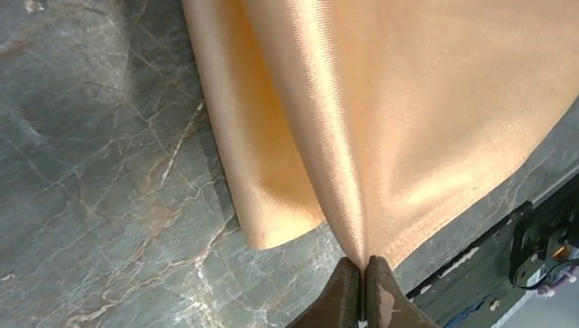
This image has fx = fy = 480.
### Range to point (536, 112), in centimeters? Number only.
20

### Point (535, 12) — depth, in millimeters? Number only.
203

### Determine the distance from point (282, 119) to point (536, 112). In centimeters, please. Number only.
11

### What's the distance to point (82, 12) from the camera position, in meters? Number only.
0.15

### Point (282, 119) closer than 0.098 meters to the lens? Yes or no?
No.

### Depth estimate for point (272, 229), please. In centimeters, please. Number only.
20

